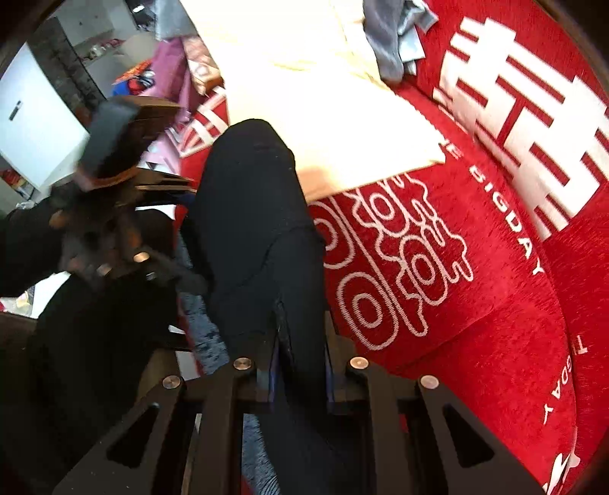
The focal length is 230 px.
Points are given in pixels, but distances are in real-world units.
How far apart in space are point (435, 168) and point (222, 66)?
45.9 cm

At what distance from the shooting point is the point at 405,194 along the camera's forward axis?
244 millimetres

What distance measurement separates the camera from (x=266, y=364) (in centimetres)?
8.4

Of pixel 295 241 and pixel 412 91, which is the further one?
pixel 412 91

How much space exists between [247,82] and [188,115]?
0.469 ft

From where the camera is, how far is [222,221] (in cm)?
16.7

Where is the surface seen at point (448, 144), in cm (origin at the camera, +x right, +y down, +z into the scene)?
(23.6, -18.1, 28.1)

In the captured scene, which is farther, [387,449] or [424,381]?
[424,381]

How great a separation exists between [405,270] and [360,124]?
0.21 meters

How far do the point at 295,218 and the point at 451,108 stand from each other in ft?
1.39

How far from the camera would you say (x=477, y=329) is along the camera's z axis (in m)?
0.20

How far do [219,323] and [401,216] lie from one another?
0.21 meters

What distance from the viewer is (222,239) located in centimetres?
16.8

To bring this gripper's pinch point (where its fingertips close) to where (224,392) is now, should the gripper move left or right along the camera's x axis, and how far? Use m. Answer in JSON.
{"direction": "left", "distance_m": 0.025}

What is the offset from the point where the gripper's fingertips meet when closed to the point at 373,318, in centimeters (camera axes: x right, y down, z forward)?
(6.8, 1.9, 7.7)

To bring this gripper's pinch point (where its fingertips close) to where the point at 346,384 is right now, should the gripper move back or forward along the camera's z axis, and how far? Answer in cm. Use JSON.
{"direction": "back", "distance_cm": 5.6}

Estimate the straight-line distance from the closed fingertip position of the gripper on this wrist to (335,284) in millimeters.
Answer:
93

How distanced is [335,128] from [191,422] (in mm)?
333

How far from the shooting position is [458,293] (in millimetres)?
214

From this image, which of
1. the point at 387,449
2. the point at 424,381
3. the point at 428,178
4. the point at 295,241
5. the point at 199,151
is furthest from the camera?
the point at 199,151

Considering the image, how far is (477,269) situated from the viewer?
22.1 centimetres

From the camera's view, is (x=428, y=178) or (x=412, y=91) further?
(x=412, y=91)

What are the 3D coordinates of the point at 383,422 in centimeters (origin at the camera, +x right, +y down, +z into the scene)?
(2.4, 4.6, 5.1)

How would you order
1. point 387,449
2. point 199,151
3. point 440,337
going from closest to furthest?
point 387,449 → point 440,337 → point 199,151

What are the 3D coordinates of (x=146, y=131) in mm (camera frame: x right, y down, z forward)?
(-117, -98, 131)

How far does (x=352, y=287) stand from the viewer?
21.4 cm

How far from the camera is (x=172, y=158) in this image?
0.88 meters
